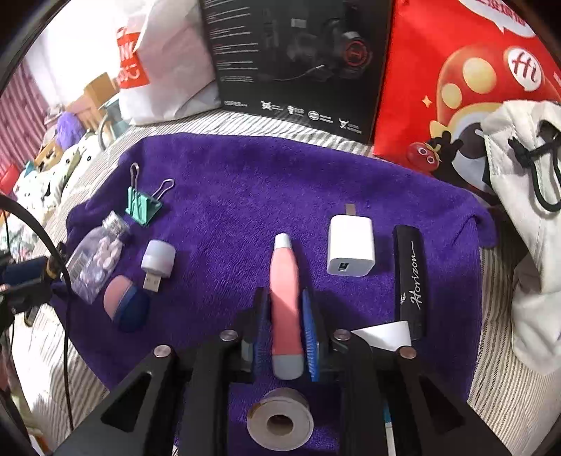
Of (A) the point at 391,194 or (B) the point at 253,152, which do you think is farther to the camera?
(B) the point at 253,152

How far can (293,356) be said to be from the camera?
0.10 metres

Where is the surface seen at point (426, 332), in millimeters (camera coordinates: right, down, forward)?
(86, 57, 102)

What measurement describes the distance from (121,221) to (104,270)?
0.05 m

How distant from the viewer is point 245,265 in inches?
5.59

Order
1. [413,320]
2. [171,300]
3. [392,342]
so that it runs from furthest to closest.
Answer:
[171,300], [413,320], [392,342]

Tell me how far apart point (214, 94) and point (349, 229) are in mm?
275

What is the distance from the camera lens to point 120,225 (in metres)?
0.14

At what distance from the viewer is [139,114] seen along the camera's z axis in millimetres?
245

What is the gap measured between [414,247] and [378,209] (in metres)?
0.04

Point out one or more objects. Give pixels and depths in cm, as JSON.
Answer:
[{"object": "purple towel", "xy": [228, 175], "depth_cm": 18.1}, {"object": "white charger", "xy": [351, 246], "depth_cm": 11.4}, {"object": "pink-and-blue sponge", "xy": [126, 307], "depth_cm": 11.3}, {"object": "pink tube", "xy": [285, 302], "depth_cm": 11.6}, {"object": "USB plug light", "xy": [158, 260], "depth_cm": 12.7}, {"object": "tape roll", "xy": [281, 421], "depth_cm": 7.1}]

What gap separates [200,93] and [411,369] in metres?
0.35

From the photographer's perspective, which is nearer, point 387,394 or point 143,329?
point 387,394

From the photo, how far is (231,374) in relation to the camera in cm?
6.4

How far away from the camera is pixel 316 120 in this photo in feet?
0.70

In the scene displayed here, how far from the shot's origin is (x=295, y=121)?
22.9 centimetres

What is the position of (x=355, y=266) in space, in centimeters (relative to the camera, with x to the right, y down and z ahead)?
(4.0, 1.6, 11.9)

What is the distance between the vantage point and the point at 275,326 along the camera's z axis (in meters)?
0.11
